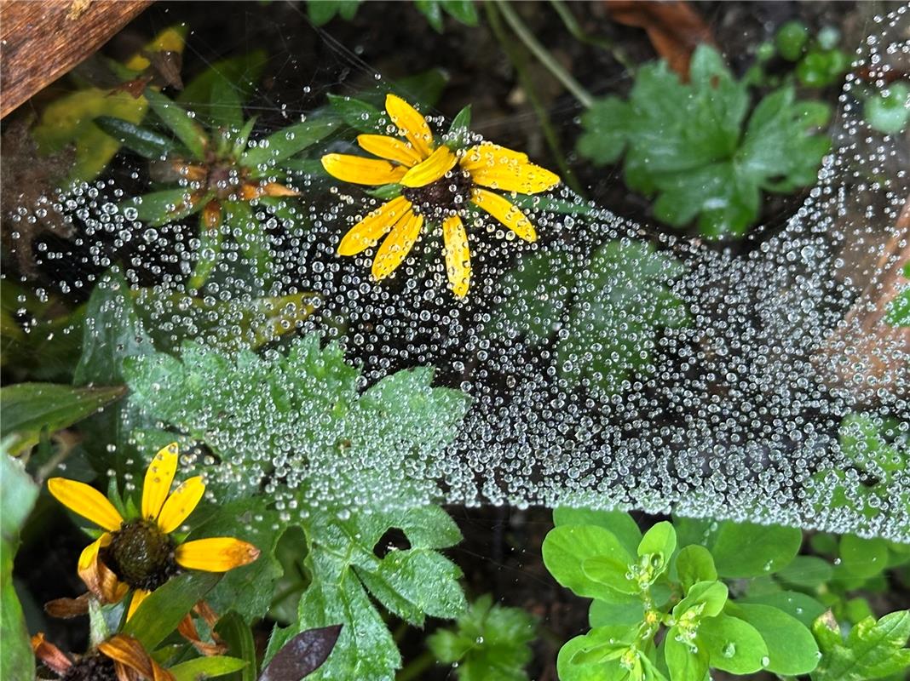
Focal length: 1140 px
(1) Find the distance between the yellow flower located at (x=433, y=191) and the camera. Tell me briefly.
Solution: The yellow flower located at (x=433, y=191) sits about 25.8 cm away.
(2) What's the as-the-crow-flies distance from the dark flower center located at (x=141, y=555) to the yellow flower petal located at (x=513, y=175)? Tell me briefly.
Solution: Around 11.7 cm, point to point.
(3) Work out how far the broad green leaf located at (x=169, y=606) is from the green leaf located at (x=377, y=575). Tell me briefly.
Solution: Roughly 4.6 cm in a straight line.
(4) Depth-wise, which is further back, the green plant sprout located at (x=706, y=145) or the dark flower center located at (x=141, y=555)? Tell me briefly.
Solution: The green plant sprout is the more distant one.
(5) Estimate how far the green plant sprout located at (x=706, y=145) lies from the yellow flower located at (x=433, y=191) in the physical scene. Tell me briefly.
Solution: Roughly 8.5 cm in a straight line.
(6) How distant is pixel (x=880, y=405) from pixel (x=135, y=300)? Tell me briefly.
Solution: Looks like 17.6 cm.
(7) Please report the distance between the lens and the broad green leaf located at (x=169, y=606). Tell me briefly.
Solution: Somewhere near 23.4 cm.
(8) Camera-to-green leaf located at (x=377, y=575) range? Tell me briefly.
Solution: Approximately 25.5 cm.
